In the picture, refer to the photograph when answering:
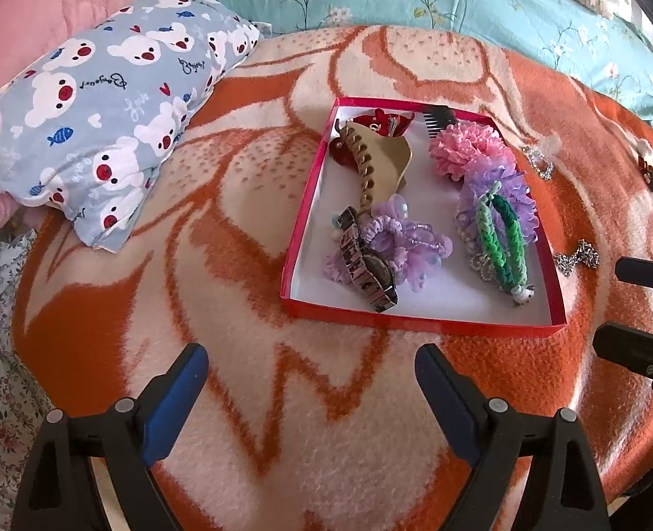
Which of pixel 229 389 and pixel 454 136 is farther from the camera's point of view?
pixel 454 136

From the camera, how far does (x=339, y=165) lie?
0.923ft

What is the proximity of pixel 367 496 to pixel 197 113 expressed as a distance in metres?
0.512

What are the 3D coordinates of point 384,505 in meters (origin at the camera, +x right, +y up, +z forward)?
(0.031, -0.119, 0.100)

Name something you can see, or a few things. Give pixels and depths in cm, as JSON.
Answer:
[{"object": "pillow", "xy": [96, 121], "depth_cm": 20.1}]

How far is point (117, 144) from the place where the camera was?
0.756ft

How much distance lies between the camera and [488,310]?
0.618 feet

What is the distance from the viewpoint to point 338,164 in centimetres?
28.2

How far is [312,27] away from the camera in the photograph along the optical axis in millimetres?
435

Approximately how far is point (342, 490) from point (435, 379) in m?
0.079

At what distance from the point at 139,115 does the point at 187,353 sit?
1.009 feet

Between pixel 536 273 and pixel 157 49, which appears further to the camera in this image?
pixel 157 49

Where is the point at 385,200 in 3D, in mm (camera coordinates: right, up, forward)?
(49, 53, 222)

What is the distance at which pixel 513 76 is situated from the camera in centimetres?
36.8

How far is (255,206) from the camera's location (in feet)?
0.857

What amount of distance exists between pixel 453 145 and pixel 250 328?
0.771 ft

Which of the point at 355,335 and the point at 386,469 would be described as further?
the point at 355,335

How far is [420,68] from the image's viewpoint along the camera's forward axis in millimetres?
388
